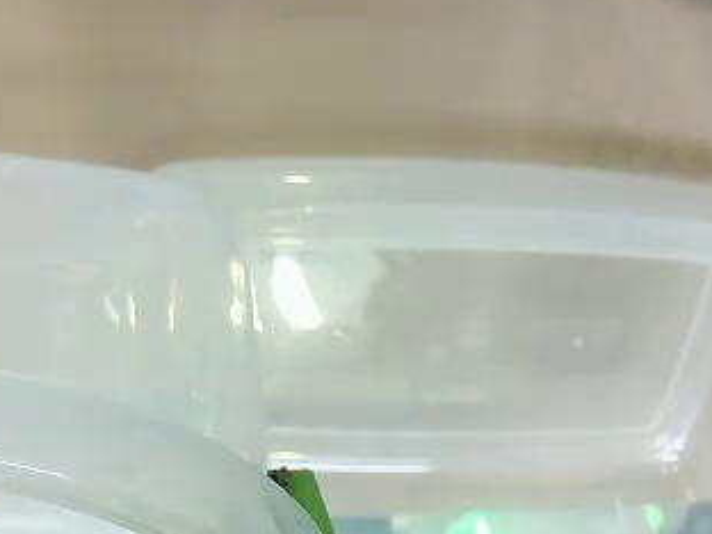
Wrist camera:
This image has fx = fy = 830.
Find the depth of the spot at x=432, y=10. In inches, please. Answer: About 11.7 in.
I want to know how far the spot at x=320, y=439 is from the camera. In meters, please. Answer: It's 0.393 m away.
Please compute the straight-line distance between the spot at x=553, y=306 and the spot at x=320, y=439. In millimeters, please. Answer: Straight line: 127 mm.
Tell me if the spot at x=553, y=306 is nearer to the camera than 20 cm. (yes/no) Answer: No
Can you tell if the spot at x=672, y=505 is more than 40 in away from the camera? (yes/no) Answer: No
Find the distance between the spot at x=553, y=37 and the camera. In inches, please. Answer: Roughly 12.1 in from the viewpoint.
